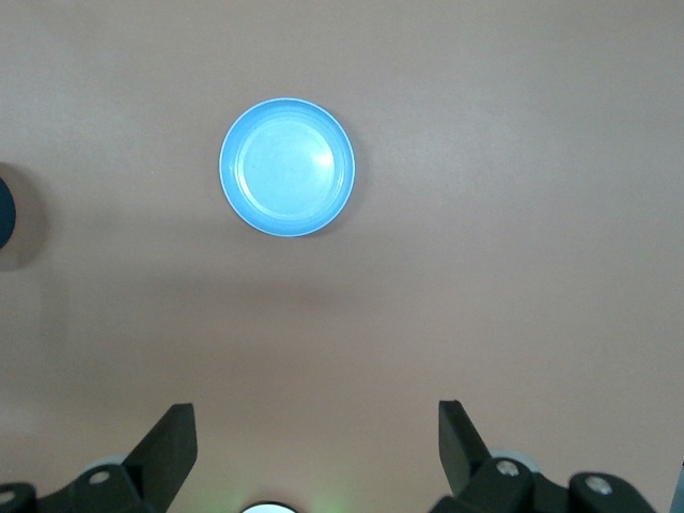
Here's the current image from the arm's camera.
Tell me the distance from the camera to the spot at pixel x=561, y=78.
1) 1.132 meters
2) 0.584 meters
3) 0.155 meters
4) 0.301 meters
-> 2
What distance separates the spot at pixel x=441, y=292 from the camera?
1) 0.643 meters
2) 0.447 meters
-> 1
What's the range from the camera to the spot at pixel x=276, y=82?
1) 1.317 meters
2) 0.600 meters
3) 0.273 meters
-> 2
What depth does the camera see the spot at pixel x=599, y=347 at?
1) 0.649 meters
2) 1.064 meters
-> 1
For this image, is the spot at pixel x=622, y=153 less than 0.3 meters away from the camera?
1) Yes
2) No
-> 2
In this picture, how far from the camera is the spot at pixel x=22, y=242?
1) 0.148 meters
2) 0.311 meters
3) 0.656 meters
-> 3
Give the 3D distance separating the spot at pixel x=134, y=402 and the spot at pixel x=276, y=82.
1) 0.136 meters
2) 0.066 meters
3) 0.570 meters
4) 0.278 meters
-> 3
